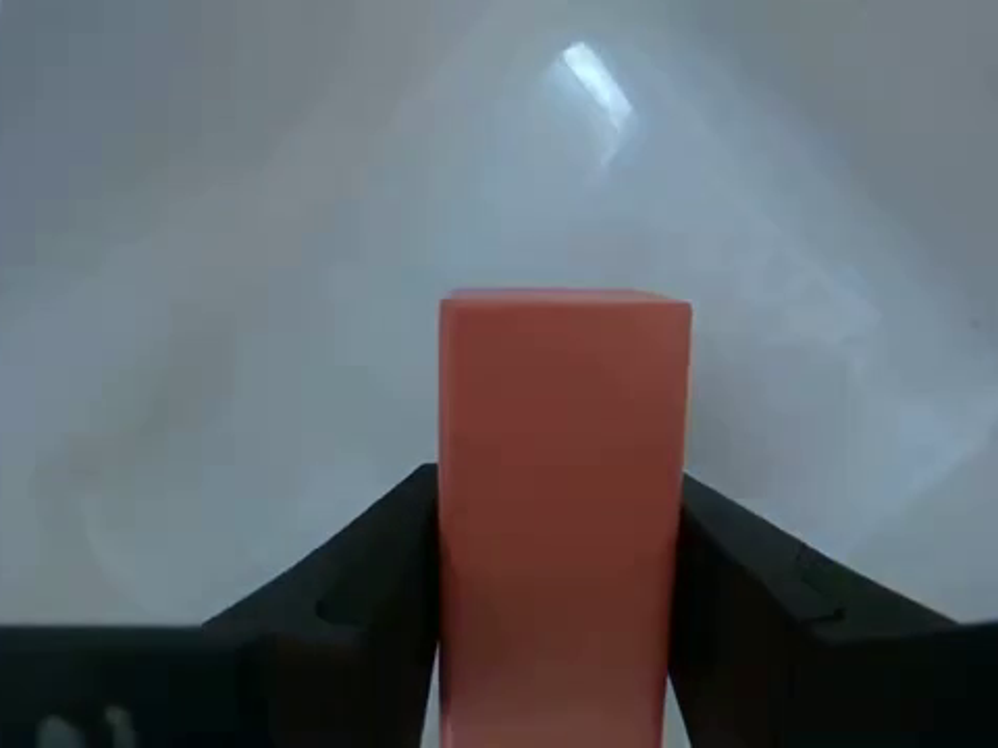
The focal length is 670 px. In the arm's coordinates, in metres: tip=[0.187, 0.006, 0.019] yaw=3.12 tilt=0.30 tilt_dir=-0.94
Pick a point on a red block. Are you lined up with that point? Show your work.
Red block: pixel (562, 458)
Where the gripper would land: (542, 493)
Offset right in the image ≈ 0.005 m
Offset up in the image ≈ 0.012 m
Image right, in the arm's axes = (cos(yaw), sin(yaw)) = (cos(3.12), sin(3.12)) = (-1.000, 0.022)
Image up, in the arm's axes = (-sin(yaw), cos(yaw)) = (-0.022, -1.000)
Move = offset right × image right + offset up × image up = 0.005 × (-1.000, 0.022) + 0.012 × (-0.022, -1.000) = (-0.005, -0.012) m
New position = tip + move = (0.187, 0.006) + (-0.005, -0.012) = (0.182, -0.006) m
Length of the move = √((-0.005)² + (-0.012)²) = 0.013 m
Lined up (within 0.02 m)? 0.013 < 0.02, so yes
